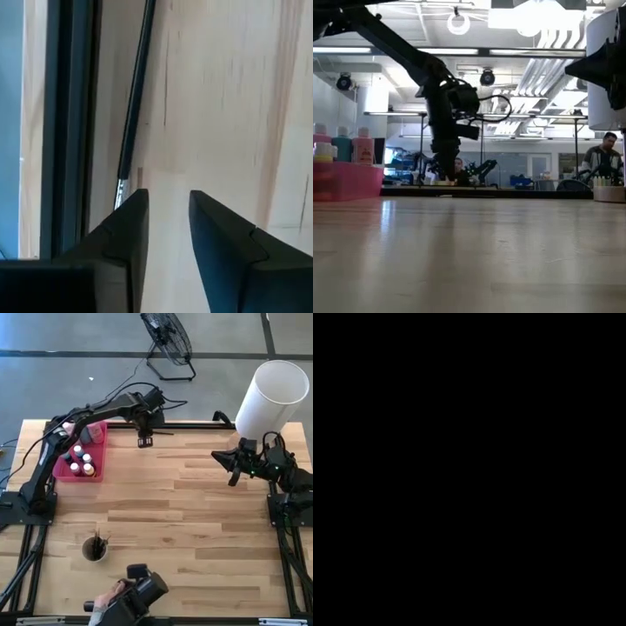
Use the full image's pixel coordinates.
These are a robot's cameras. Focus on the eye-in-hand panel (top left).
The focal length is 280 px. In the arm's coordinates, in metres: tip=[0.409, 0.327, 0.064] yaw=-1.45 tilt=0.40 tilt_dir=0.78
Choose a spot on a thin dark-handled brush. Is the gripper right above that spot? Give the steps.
Thin dark-handled brush: pixel (135, 104)
Where the gripper would land: (182, 194)
Gap right in the picture ≈ -0.022 m
Gap up in the picture ≈ 0.045 m
Picture right, in the arm's axes = (cos(yaw), sin(yaw)) = (cos(-1.45), sin(-1.45)) = (0.121, -0.993)
Picture up, in the arm's axes = (-sin(yaw), cos(yaw)) = (0.993, 0.121)
Move = gap right × picture right + gap up × picture up = -0.022 × (0.121, -0.993) + 0.045 × (0.993, 0.121) = (0.042, 0.027) m
Target = tip + move = (0.409, 0.327) + (0.042, 0.027) = (0.451, 0.354) m
Length of the move = √(0.042² + 0.027²) = 0.050 m
Lined up (within 0.02 m)? 0.050 ≥ 0.02, so no
